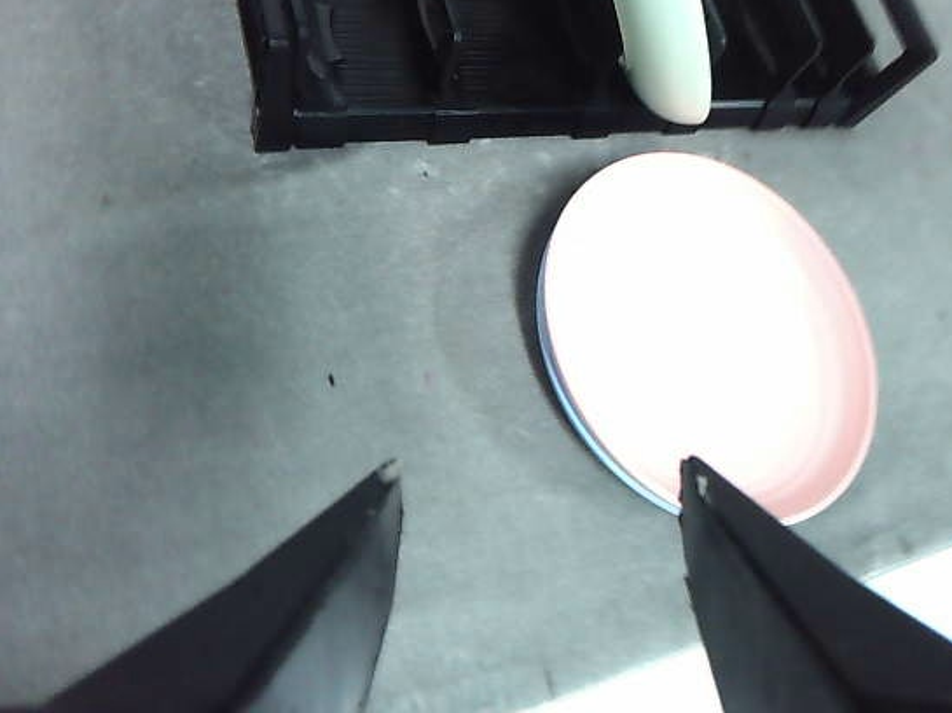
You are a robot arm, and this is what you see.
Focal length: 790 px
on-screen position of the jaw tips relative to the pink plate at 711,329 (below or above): below
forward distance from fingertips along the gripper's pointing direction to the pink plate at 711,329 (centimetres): 30
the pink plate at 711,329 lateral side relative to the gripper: right
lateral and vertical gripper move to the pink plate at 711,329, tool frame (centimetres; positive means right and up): (9, -10)
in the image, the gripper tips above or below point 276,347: below
